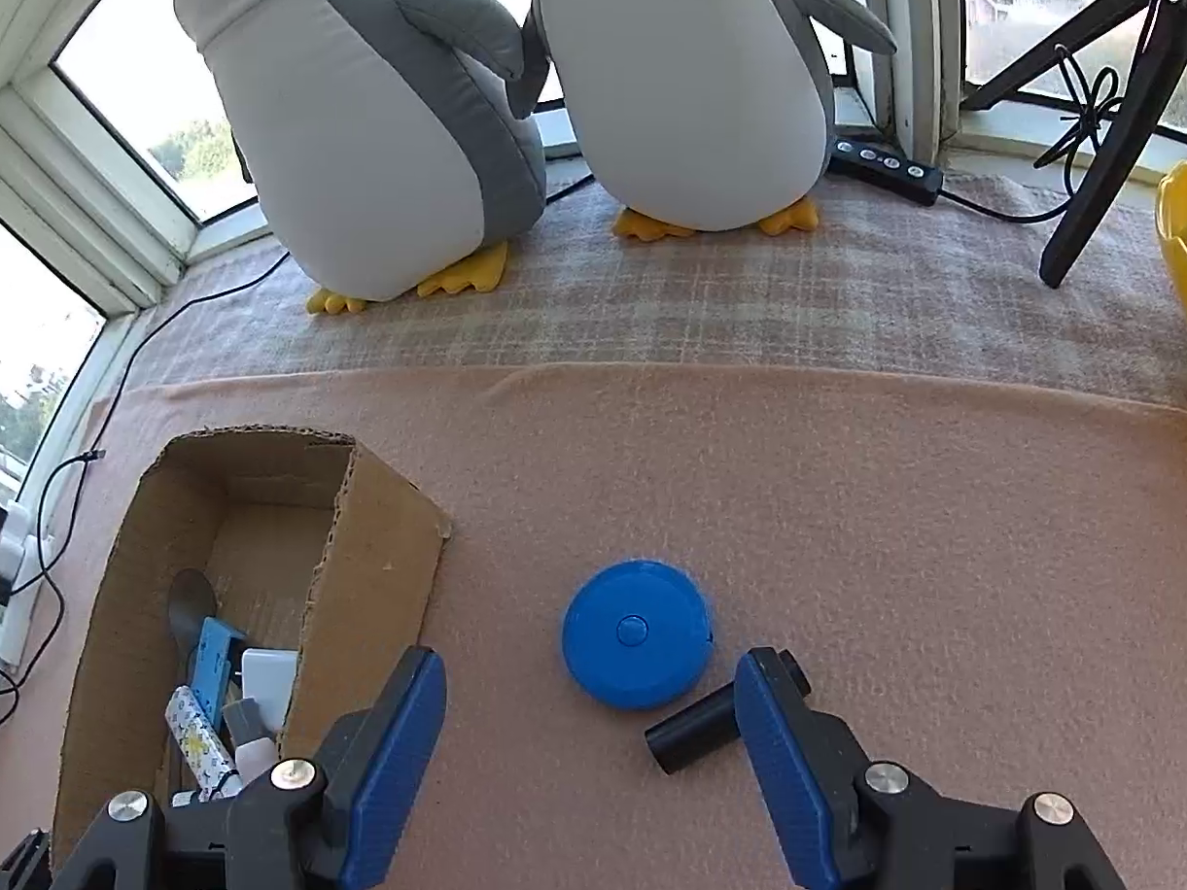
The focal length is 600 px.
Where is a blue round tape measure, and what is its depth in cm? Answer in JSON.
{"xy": [636, 628], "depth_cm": 19.1}
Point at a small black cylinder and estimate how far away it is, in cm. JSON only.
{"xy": [707, 725], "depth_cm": 17.0}
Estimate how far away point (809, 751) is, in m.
0.081
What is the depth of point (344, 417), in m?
0.304
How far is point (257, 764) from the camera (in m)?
0.190
